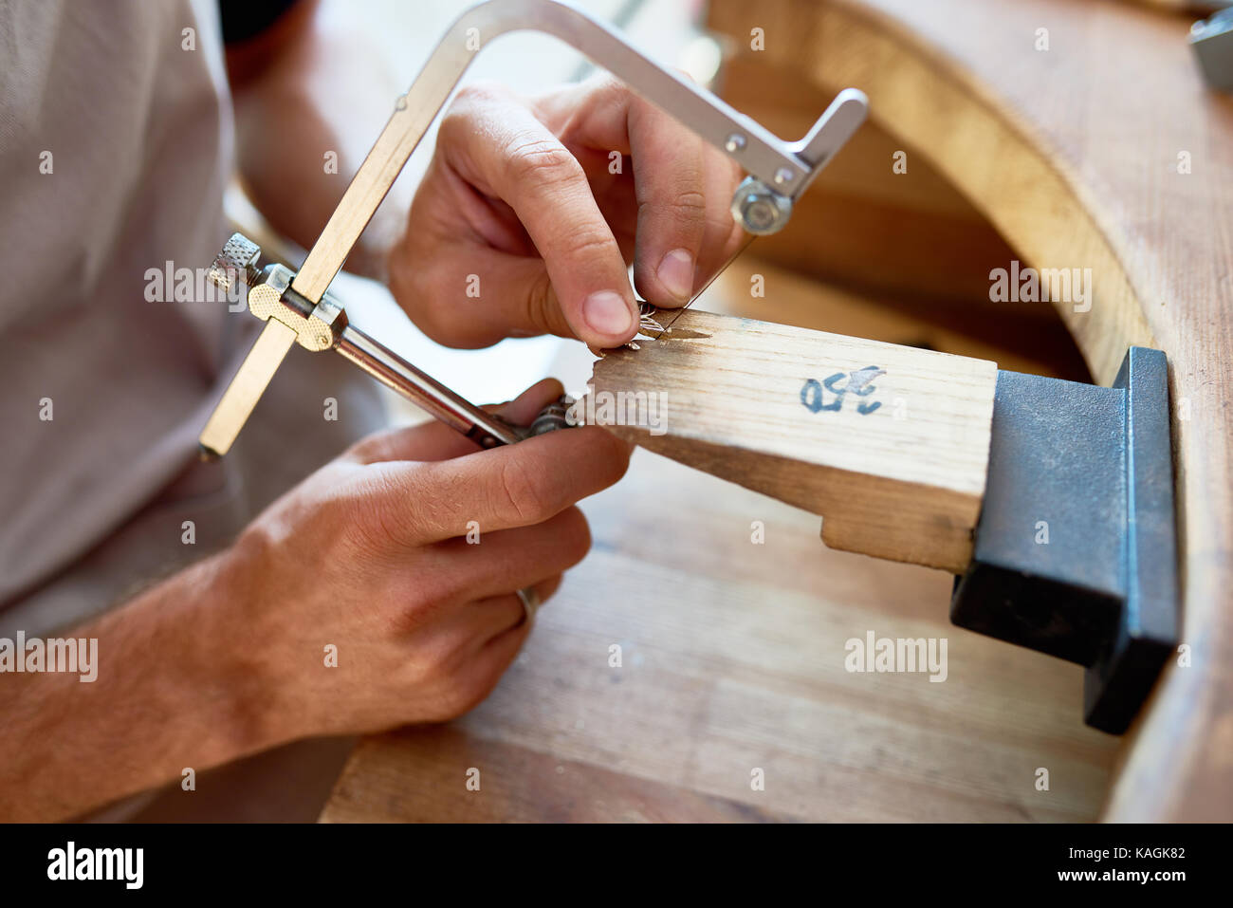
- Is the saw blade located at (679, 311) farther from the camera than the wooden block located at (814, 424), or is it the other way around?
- The saw blade
